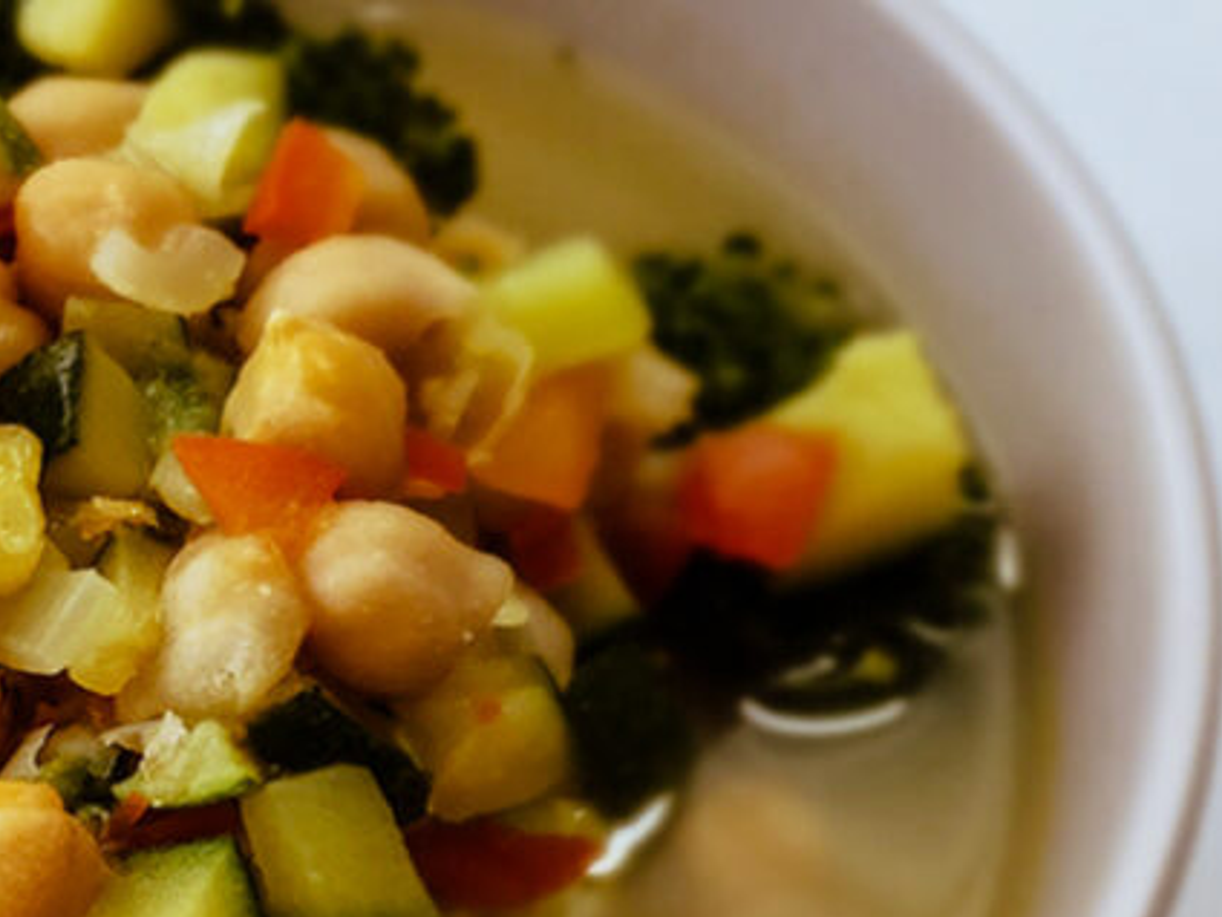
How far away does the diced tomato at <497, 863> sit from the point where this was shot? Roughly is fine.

Its depth is about 19 cm.

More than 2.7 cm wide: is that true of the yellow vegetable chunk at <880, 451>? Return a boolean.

False

